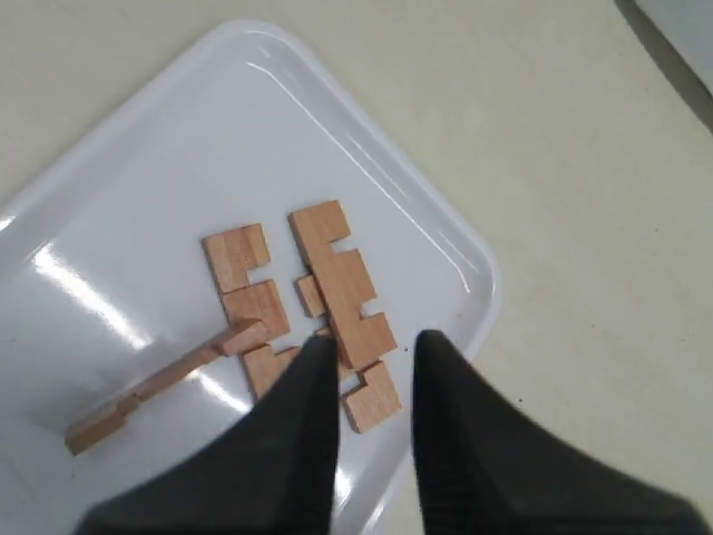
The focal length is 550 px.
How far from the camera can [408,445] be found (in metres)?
0.262

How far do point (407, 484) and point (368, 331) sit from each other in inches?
3.08

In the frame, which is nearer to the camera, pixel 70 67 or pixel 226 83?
pixel 70 67

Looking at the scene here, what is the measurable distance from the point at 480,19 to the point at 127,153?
0.763 feet

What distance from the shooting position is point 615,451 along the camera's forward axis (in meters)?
0.335

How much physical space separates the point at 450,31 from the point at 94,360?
0.259 m

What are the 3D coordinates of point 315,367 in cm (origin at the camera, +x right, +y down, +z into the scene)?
(-0.7, 2.2, 9.8)

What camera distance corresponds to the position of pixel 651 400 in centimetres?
35.8

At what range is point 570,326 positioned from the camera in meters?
0.335

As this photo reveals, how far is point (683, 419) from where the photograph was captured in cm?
37.1

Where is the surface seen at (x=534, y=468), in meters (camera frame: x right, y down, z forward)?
(0.021, 0.026, 0.065)

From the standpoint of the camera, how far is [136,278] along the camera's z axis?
0.213 metres

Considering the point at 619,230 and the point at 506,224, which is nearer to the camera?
the point at 506,224

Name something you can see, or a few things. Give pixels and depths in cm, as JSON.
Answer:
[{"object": "sticks", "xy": [335, 280], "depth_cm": 25.1}, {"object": "tray", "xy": [135, 190], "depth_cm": 21.7}]

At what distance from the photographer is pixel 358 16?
0.295 meters

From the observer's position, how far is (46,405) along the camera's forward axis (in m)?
0.193

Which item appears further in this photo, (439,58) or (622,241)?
(622,241)
